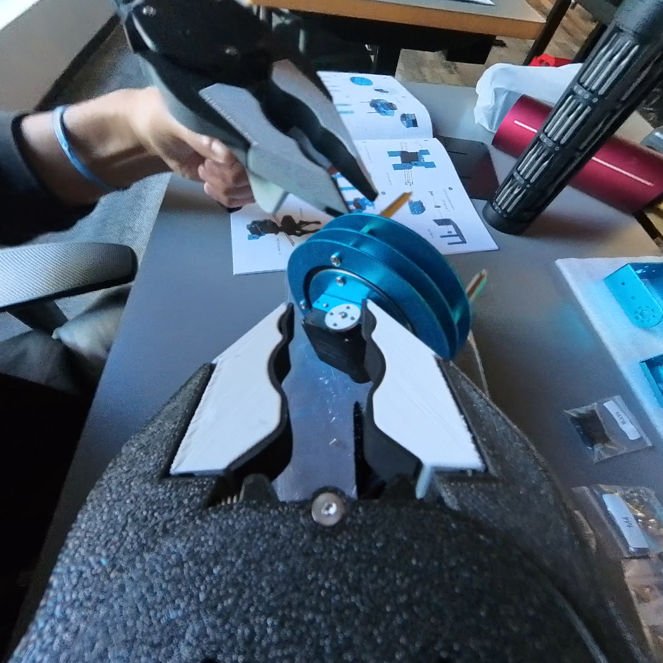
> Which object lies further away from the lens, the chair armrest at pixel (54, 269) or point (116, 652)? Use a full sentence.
Checking the chair armrest at pixel (54, 269) against point (116, 652), the farther from the camera turns out to be the chair armrest at pixel (54, 269).
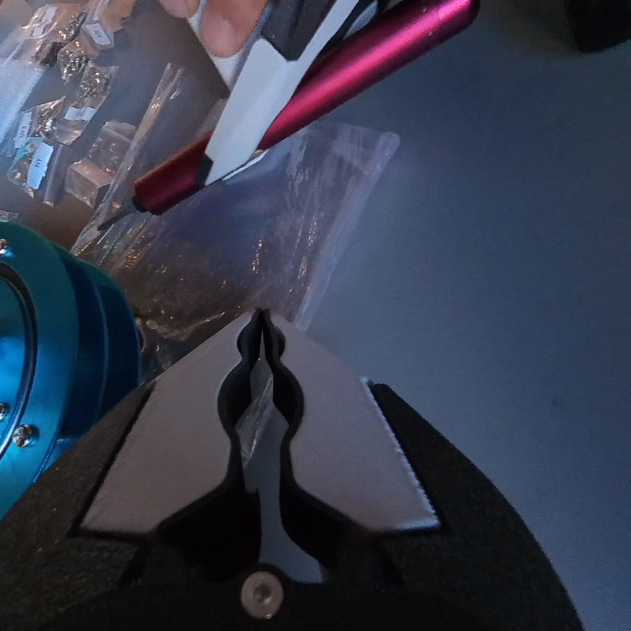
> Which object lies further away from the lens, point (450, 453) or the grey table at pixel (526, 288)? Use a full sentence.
Checking point (450, 453) against the grey table at pixel (526, 288), the farther from the camera turns out to be the grey table at pixel (526, 288).
